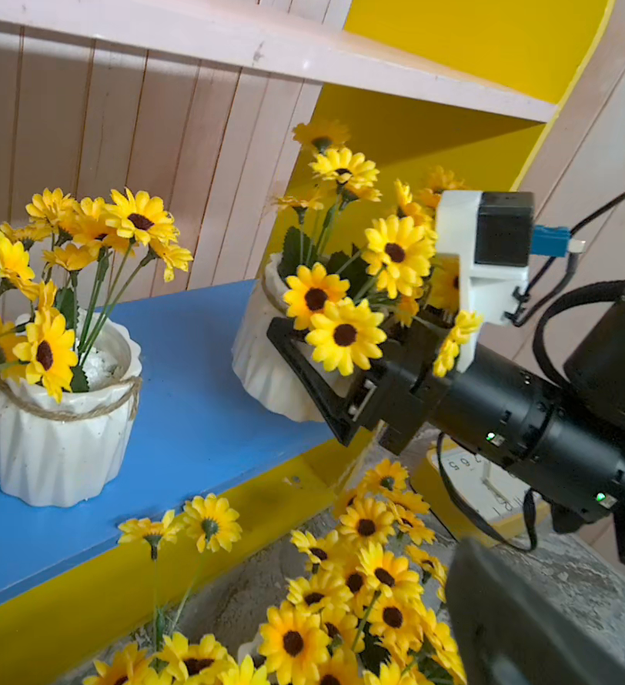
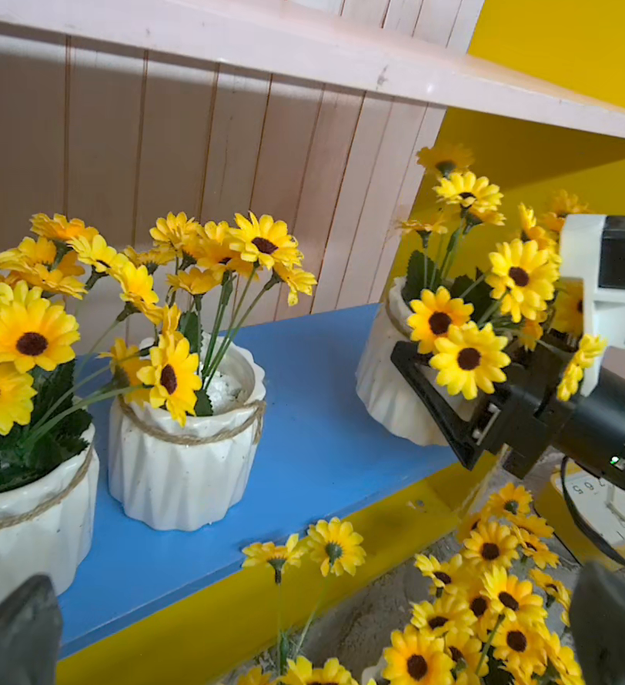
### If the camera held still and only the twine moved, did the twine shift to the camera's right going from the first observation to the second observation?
yes

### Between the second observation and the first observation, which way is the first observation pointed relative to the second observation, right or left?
right

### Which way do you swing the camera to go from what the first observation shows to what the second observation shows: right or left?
left

